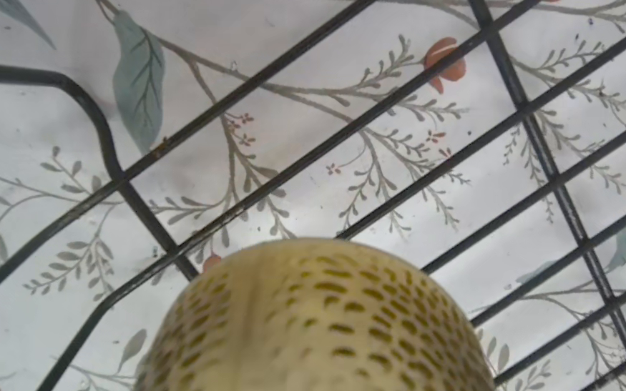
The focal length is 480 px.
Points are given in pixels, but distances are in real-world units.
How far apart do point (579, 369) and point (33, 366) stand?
0.658 feet

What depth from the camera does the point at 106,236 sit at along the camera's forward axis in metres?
0.155

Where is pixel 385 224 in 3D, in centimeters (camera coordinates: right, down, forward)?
(2.5, 0.9, 16.2)

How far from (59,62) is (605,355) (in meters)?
0.215

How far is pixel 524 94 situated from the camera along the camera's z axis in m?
0.155

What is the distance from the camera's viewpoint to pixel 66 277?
15.7cm

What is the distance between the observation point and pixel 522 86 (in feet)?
0.506

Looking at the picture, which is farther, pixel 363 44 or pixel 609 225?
pixel 609 225

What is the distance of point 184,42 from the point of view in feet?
0.465

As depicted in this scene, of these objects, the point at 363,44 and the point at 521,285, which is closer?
the point at 363,44

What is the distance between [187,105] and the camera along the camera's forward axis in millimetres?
147

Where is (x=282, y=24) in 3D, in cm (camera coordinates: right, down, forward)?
(-0.9, -4.7, 14.3)

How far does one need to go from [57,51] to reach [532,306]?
176mm

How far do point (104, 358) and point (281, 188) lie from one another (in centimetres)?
8.2

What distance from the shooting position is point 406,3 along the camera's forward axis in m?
0.145

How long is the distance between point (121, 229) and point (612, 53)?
0.546ft

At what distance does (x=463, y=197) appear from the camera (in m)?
0.162

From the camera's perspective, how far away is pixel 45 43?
0.454ft

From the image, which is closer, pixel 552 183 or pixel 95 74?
pixel 95 74

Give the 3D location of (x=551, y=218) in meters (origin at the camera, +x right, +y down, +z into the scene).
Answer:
(0.084, 0.008, 0.167)
